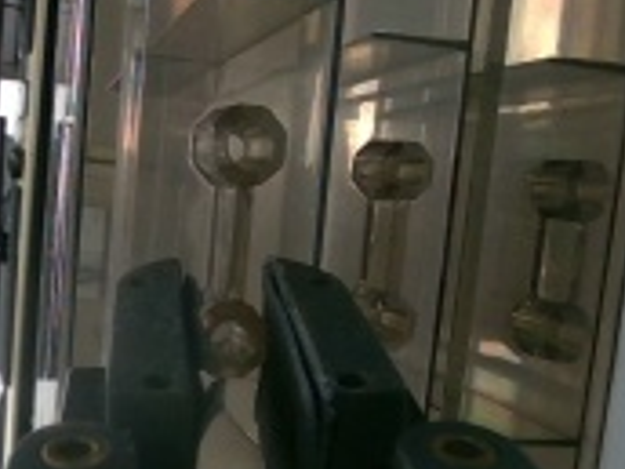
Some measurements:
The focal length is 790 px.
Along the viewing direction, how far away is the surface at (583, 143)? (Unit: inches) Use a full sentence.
The surface at (583, 143) has a depth from the camera of 6.3 in.
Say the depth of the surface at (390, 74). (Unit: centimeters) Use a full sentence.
In camera coordinates, the surface at (390, 74) has a depth of 13.3 cm.
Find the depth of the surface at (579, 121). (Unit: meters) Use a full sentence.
The surface at (579, 121) sits 0.158 m from the camera.
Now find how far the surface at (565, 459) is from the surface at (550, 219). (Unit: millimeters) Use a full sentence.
distance from the surface at (550, 219) to the surface at (565, 459) is roughly 48 mm
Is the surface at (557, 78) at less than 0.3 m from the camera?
Yes.
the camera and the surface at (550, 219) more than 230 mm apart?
No.
